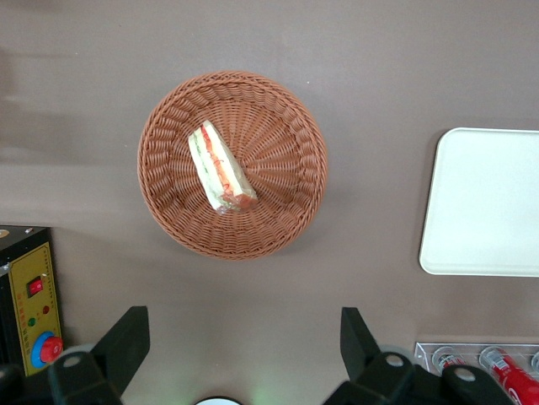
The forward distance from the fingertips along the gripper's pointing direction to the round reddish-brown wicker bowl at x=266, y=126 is 38.9 cm.
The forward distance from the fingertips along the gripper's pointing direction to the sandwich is 28.6 cm.
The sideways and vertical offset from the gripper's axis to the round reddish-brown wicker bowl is 0.6 cm to the right and 11.9 cm up.
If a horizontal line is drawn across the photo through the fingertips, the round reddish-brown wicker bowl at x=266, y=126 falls above it.
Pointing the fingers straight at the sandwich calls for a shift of 4.3 cm to the left and 2.8 cm up.
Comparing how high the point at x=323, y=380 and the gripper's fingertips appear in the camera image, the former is lower.
